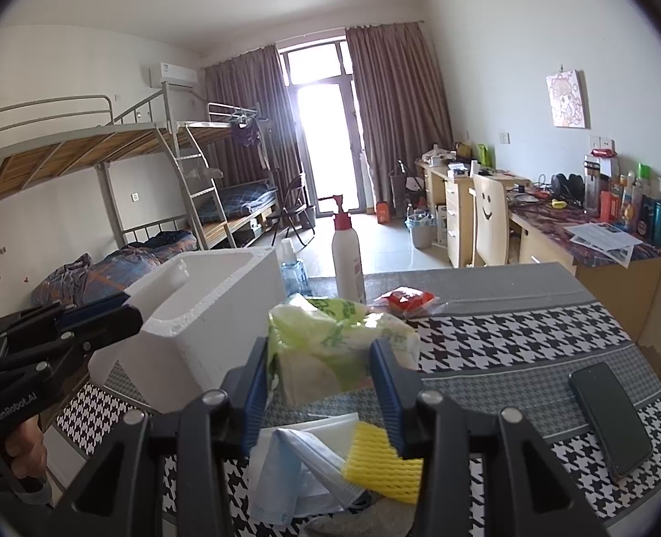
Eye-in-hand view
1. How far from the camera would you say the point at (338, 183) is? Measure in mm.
3924
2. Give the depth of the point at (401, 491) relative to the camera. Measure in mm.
155
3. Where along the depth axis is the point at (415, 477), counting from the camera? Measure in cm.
16.6
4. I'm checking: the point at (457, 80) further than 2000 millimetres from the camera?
Yes
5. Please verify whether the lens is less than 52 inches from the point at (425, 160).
No
